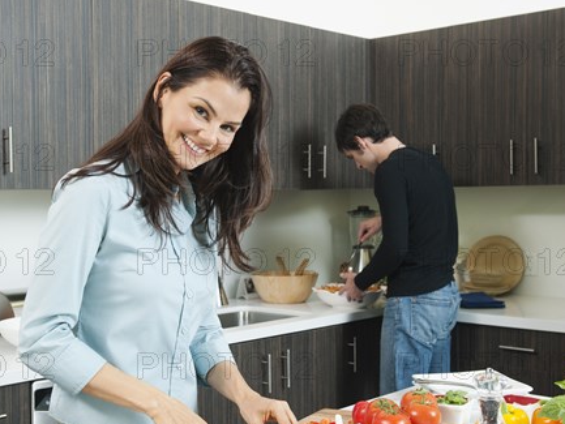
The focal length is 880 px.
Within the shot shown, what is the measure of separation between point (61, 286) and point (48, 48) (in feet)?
5.20

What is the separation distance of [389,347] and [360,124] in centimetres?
88

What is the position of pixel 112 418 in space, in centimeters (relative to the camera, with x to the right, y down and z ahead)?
(-32, 39, 164)

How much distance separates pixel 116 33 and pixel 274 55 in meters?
0.83

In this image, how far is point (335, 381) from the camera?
3.62 m

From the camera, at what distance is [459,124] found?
3.91m

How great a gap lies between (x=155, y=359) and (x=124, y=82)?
168cm

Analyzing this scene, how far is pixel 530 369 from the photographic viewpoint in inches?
136

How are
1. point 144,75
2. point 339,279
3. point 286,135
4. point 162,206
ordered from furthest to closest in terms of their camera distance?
point 339,279
point 286,135
point 144,75
point 162,206

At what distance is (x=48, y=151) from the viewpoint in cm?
289

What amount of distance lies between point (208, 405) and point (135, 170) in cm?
167

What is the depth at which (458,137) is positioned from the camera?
391 centimetres

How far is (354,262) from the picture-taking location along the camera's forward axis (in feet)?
13.2

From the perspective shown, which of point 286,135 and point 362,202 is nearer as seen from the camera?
point 286,135

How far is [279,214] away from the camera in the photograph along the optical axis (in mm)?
4274

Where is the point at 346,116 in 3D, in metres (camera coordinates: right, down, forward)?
(0.26, -0.38, 3.54)

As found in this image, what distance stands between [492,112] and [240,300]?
1.39 metres

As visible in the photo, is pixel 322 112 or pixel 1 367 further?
pixel 322 112

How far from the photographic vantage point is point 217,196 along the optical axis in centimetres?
182

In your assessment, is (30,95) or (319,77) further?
(319,77)

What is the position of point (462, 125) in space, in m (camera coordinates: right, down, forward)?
(0.80, -0.38, 3.90)

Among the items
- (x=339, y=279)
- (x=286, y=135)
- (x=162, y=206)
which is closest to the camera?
(x=162, y=206)

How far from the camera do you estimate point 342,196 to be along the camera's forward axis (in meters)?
4.66
